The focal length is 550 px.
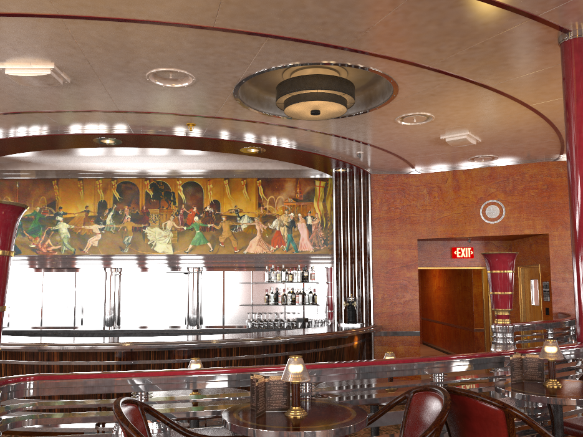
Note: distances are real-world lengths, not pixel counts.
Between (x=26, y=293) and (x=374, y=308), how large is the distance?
5.98m

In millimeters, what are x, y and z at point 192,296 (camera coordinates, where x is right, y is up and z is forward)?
(-1687, -1327, 9366)

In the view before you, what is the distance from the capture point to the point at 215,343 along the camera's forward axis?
6391 mm

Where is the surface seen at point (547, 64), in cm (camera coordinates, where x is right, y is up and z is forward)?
(225, 135, 491)

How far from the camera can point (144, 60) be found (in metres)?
4.76

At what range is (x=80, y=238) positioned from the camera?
372 inches

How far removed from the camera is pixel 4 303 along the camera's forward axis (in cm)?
227

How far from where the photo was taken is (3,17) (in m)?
3.99

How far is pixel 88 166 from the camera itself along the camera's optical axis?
954 cm

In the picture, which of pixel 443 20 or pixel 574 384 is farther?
pixel 443 20

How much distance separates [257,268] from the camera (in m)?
9.63

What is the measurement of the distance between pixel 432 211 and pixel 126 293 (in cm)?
540

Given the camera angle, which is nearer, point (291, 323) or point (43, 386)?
point (43, 386)

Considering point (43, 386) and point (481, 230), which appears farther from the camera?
point (481, 230)

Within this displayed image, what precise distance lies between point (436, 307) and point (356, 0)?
1172 cm

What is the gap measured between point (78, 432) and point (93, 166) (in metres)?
4.66

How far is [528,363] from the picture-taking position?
3.20 meters

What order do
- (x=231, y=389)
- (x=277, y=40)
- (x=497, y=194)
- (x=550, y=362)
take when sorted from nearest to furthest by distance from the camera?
1. (x=550, y=362)
2. (x=231, y=389)
3. (x=277, y=40)
4. (x=497, y=194)

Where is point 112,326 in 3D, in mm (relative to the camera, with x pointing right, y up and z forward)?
(-3033, -1839, 9308)

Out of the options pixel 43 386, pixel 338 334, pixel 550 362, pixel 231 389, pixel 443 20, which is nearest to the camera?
pixel 43 386

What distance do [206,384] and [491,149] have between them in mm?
6485

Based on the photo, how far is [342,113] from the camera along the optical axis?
5712 millimetres

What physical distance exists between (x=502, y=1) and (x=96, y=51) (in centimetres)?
313
